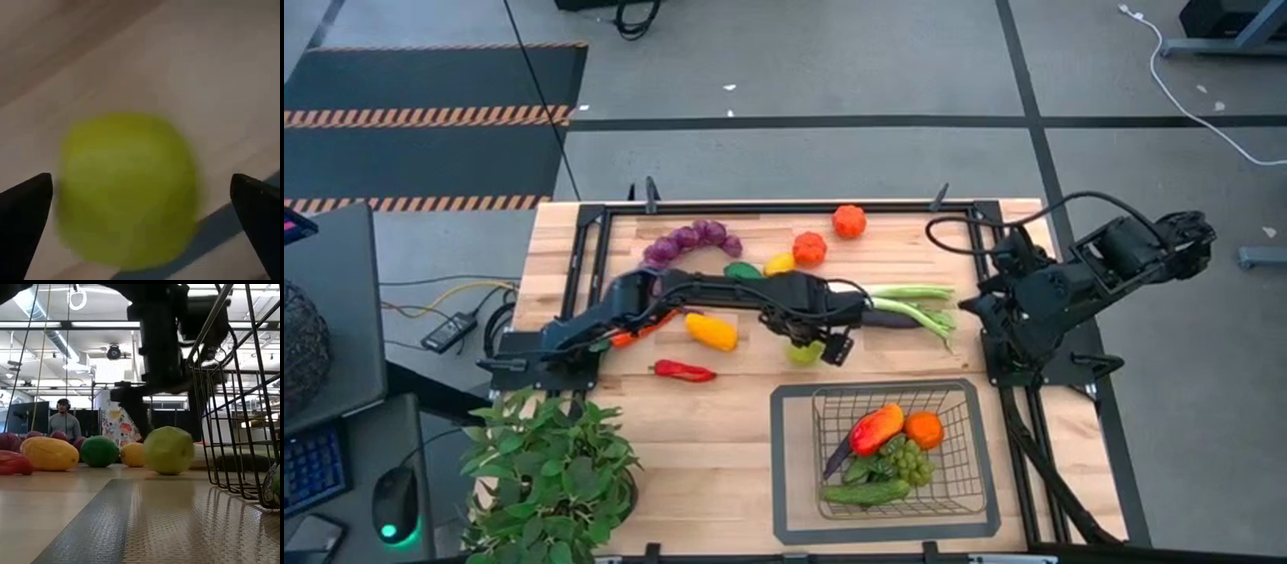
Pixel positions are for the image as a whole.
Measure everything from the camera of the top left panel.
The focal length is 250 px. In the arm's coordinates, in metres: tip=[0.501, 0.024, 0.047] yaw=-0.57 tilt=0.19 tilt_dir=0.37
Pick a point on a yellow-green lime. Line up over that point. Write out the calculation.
Yellow-green lime: at (127, 191)
Going straight down, the gripper lands at: (143, 181)
Offset right in the picture ≈ -0.007 m
Offset up in the picture ≈ -0.004 m
Picture right, in the arm's axes = (cos(yaw), sin(yaw)) = (cos(-0.57), sin(-0.57)) = (0.842, -0.540)
Picture up, in the arm's axes = (-sin(yaw), cos(yaw)) = (0.540, 0.842)
Move = offset right * picture right + offset up * picture up = -0.007 * (0.842, -0.540) + (-0.004) * (0.540, 0.842) = (-0.008, 0.000) m
Goal = tip + move = (0.501, 0.024) + (-0.008, 0.000) = (0.493, 0.024) m
Distance to move = sqrt((-0.008)^2 + 0.000^2) = 0.008 m
Lined up to begin with (within 0.02 m)? 0.008 < 0.02, so yes
